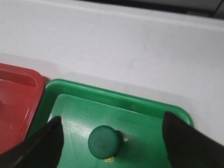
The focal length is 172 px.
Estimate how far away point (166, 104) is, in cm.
26.9
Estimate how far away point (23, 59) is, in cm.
35.6
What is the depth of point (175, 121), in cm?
9.7
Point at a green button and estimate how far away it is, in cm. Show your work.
Pixel: (103, 140)
Endpoints: (89, 135), (118, 149)
Size in pixels = sqrt((118 - 89)^2 + (149 - 135)^2) = 32 px
Real size ≈ 3.9 cm
Distance = focal length * real size / size in pixels = 172 * 3.9 / 32 = 21.0 cm
